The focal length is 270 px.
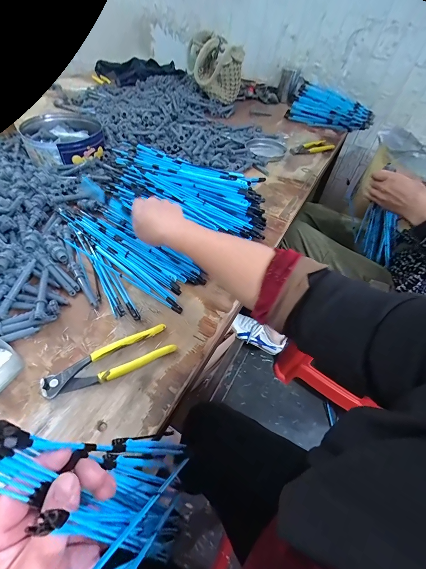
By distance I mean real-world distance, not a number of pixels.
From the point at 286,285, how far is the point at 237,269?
71 mm

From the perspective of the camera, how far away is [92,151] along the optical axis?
2.273 feet

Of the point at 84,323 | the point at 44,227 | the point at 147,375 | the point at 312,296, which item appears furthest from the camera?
the point at 44,227

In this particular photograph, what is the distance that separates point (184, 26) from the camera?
5.035ft

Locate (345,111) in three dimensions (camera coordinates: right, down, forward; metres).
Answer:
(0.544, -0.709, 1.101)

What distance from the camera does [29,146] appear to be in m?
0.646

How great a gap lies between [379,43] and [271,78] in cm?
56.3

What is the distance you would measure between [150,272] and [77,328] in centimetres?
14.3

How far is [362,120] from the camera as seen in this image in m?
1.114

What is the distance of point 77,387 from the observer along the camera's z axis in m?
0.338

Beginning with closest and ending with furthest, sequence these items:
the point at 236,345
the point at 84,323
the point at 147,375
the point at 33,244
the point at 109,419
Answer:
the point at 109,419, the point at 147,375, the point at 84,323, the point at 33,244, the point at 236,345

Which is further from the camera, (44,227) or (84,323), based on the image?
(44,227)

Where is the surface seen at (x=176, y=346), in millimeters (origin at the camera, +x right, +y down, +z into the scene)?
(-53, 89, 386)

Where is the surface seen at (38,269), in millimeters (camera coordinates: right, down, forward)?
(-286, -24, 441)

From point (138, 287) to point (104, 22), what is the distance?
196.3 centimetres

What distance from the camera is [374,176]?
0.583 m

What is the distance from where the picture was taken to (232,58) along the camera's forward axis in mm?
1094

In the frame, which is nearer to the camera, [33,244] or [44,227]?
[33,244]

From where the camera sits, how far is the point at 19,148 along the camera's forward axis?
27.46 inches

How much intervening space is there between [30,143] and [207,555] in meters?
1.244

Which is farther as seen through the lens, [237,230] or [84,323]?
[237,230]

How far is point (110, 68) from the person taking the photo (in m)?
1.399

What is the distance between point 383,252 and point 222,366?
63.5 cm
